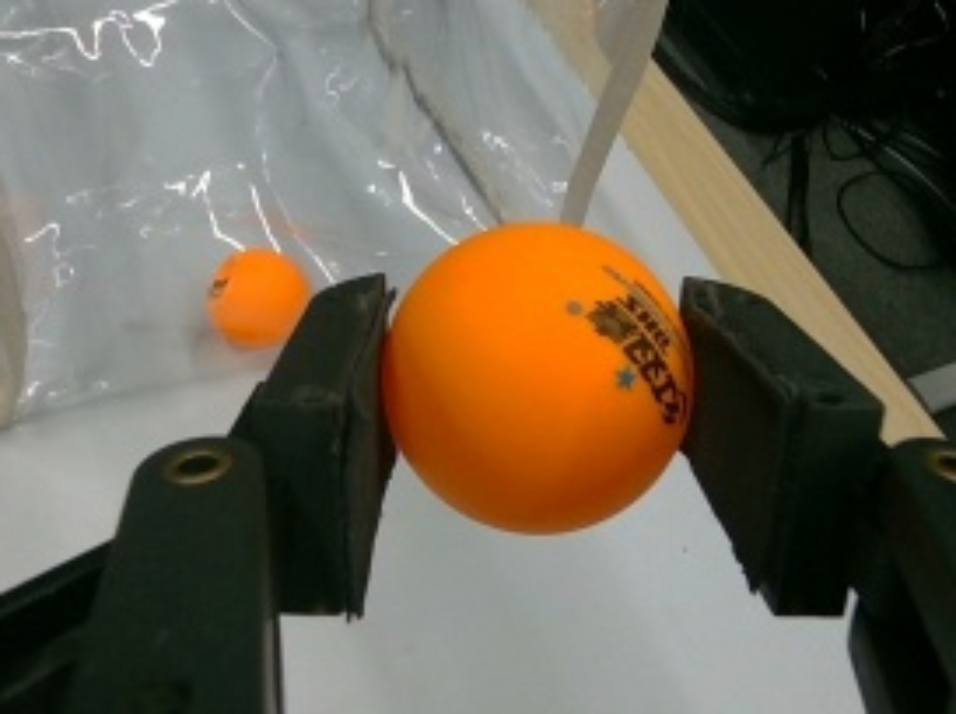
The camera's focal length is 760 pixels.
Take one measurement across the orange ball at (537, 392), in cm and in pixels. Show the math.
Physical size ≈ 3.7 cm
Endpoints: (537, 225), (537, 530)
Size in the image = 530 − 225 = 305 px
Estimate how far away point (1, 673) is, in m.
0.062
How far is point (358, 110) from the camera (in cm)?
40.7
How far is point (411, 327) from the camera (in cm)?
9.2
